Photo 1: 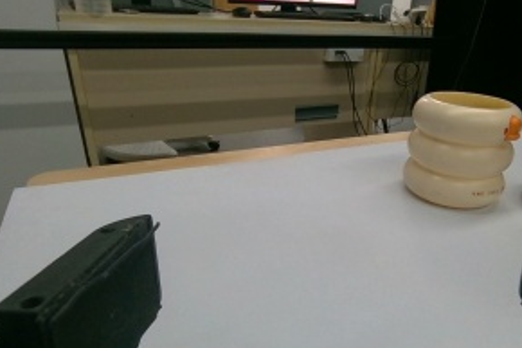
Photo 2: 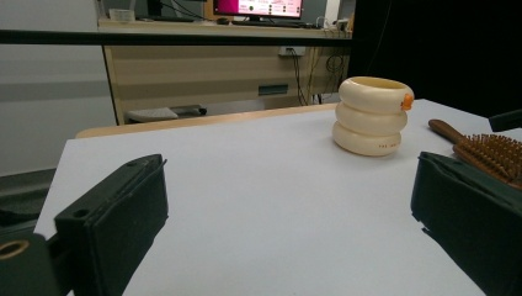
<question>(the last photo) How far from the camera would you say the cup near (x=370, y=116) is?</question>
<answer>The camera is 14.3in from the cup near (x=370, y=116).</answer>
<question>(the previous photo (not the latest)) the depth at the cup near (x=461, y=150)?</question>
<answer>The depth is 14.1in.</answer>
